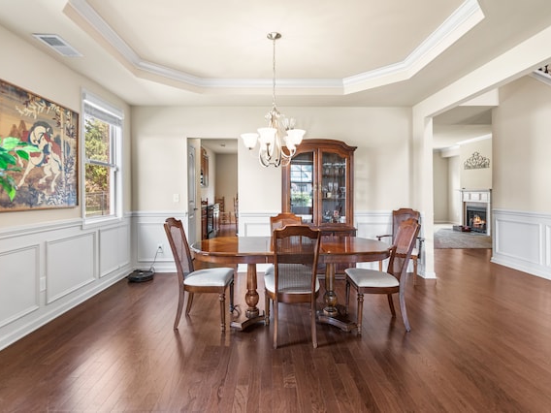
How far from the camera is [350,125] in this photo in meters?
4.93

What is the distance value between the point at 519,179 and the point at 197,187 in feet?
18.0

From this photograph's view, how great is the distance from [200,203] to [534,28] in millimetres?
5608

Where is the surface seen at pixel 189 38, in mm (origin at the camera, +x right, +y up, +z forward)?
(-827, 1618, 3096)

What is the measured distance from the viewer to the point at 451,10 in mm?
2670

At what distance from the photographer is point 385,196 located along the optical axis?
4962 millimetres

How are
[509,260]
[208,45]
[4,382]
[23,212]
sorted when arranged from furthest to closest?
[509,260], [208,45], [23,212], [4,382]

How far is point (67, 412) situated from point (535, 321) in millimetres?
3814

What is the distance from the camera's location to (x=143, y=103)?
4.67 metres

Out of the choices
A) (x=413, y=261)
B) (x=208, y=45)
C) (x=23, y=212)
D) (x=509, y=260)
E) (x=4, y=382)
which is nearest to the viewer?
(x=4, y=382)

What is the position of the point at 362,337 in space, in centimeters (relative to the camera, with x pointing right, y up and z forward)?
(72, -110, 270)

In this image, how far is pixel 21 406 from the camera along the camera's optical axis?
1.81 m

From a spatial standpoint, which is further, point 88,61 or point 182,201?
point 182,201

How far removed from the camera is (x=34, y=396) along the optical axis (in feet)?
6.28

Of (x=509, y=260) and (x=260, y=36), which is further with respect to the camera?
(x=509, y=260)

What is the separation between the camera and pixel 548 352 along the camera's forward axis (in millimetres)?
2447

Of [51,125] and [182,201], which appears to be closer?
[51,125]

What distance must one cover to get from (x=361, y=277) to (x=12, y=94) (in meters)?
3.27

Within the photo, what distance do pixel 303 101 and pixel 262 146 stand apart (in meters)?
1.88

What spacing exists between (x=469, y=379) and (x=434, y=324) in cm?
91

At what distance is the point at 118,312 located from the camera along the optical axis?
326 centimetres

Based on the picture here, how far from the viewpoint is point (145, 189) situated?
487 centimetres

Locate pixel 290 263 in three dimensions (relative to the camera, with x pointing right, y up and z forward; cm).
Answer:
(12, -44, 251)
